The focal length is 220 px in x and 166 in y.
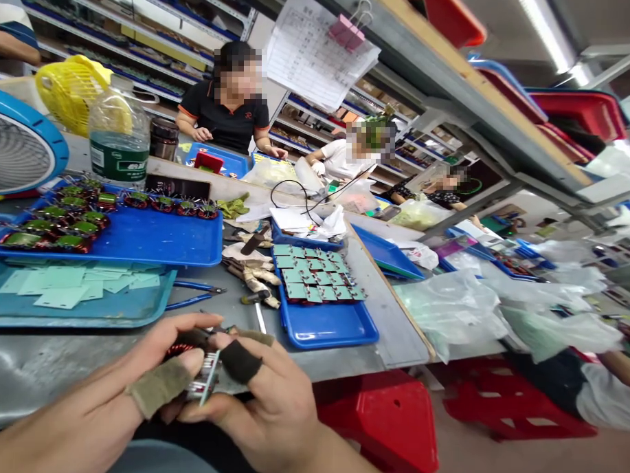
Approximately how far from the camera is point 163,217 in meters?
0.457

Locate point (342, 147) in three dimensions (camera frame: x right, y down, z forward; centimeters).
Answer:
(16.8, -75.2, 141.4)

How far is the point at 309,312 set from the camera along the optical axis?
52.8 centimetres

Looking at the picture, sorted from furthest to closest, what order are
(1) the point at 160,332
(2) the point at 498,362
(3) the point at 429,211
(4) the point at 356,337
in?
1. (2) the point at 498,362
2. (3) the point at 429,211
3. (4) the point at 356,337
4. (1) the point at 160,332

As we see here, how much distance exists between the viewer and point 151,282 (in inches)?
14.51

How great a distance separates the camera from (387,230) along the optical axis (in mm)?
1045

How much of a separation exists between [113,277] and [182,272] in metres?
0.123

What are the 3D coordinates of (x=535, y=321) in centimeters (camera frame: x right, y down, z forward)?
(86.1, 44.6, 105.1)

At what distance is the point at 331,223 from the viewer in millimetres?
763

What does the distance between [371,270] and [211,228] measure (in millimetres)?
452

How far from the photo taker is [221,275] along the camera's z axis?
472 millimetres

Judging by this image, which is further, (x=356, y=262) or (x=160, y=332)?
(x=356, y=262)

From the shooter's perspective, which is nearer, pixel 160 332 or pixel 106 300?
pixel 160 332

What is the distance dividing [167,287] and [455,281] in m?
0.834

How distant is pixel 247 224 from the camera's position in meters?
0.634

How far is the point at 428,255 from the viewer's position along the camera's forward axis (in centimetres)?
107.3

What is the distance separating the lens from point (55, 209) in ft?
0.993

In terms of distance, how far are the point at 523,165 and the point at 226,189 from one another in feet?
3.413

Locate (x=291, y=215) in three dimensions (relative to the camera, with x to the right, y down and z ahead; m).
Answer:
(-0.078, -0.089, 0.685)

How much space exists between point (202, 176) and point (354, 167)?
121.7 centimetres

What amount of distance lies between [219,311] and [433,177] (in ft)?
2.827

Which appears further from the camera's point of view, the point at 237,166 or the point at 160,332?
the point at 237,166

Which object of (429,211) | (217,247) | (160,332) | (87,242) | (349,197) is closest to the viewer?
(160,332)
